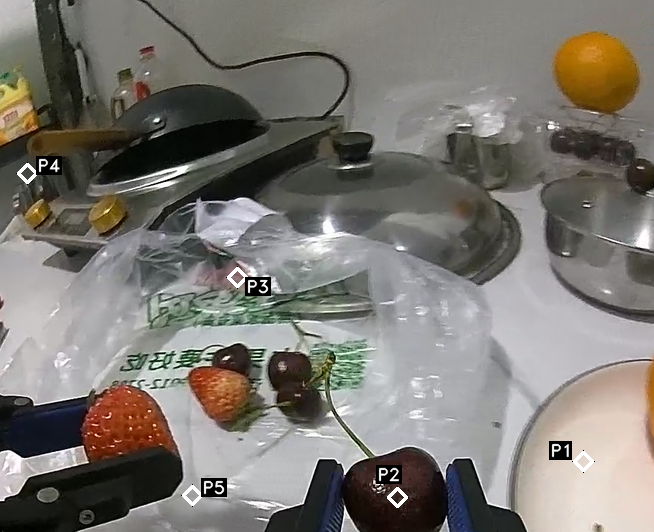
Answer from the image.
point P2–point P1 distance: 14.0 cm.
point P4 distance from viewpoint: 114.3 cm.
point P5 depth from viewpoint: 21.3 cm.
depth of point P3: 35.0 cm.
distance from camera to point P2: 9.8 cm.
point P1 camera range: 17.9 cm.
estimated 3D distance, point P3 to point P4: 120.4 cm.
